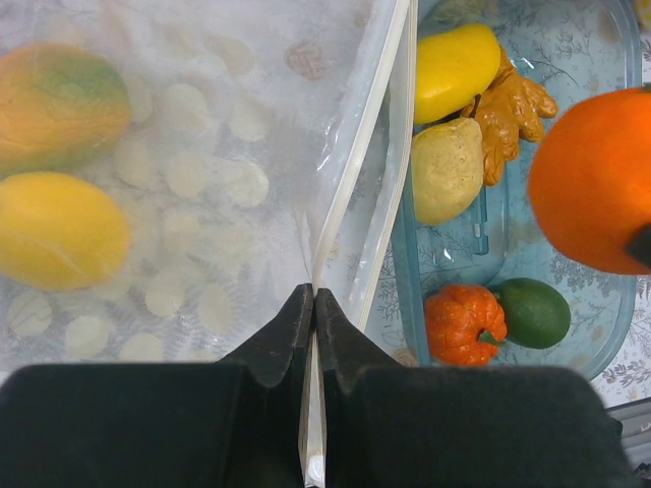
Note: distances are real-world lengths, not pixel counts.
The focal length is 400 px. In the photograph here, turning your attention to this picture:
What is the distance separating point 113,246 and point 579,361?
53.8 centimetres

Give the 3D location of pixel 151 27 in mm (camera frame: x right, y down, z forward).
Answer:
(-116, -154, 275)

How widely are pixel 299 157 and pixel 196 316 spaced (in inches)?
6.01

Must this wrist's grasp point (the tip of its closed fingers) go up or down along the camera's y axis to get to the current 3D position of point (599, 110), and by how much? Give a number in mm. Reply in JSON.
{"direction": "up", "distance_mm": 69}

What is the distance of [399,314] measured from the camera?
0.385m

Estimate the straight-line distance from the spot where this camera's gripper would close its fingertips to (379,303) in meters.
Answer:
0.237

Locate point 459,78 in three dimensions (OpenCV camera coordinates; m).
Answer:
(0.108, -0.129, 0.302)

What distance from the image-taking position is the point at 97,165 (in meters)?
0.275

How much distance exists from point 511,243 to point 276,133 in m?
0.276

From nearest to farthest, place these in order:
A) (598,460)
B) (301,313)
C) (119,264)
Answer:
1. (598,460)
2. (301,313)
3. (119,264)

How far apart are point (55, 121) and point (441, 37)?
0.275m

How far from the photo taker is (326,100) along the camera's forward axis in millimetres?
328

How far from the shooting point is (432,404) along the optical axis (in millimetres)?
32

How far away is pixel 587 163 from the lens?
14.5 cm

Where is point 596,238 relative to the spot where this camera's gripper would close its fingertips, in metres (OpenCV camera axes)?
(0.108, -0.022, 0.002)

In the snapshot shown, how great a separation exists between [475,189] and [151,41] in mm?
263

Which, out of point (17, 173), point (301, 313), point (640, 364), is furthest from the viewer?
point (640, 364)

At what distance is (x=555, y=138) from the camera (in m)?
0.154

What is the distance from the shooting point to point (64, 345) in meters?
0.284

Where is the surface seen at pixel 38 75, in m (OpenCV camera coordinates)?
(-0.150, -0.093, 0.212)

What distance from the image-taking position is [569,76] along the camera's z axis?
0.420 meters

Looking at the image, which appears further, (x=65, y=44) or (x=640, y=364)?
(x=640, y=364)

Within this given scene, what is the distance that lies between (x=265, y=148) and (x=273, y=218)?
0.055m

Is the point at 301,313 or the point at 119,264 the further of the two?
the point at 119,264

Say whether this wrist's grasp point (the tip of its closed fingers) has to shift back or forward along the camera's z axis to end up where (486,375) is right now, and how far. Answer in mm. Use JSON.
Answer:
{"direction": "back", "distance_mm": 116}

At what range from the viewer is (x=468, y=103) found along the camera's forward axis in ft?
1.061

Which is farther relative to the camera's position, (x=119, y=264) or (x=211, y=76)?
(x=211, y=76)
